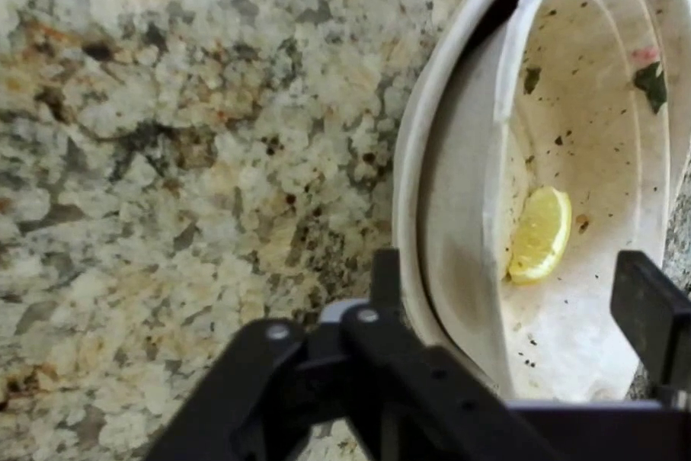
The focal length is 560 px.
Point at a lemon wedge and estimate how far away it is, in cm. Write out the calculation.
Location: (541, 235)
Opposite edges: (523, 285), (557, 191)
Apparent span = sqrt((557 - 523)**2 + (285 - 191)**2) = 100 px
Physical span ~ 5.6 cm
Depth = focal length * physical span / apparent span = 560 * 5.6 / 100 = 31.4 cm
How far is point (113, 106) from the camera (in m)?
0.18
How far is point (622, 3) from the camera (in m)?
0.27
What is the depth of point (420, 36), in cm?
25.4
